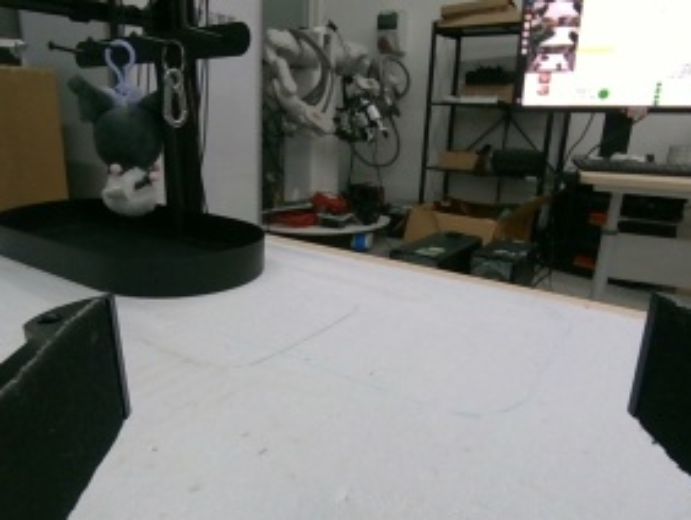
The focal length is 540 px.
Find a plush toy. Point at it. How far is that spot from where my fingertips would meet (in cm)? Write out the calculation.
Where the fingertips would meet: pixel (363, 324), depth: about 11.2 cm
Plush toy: pixel (123, 114), depth: about 48.7 cm
Forward = object depth - fingertip depth = 48.7 - 11.2 = 37.5 cm
Right of the fingertips: about -19.0 cm
Down from the fingertips: about -17.1 cm
Distance = sqrt(forward^2 + right^2 + down^2) = sqrt(37.5^2 + (-19.0)^2 + (-17.1)^2) = 45.4 cm
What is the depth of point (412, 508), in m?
0.19
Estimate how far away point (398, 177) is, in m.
3.50
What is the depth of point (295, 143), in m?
3.16
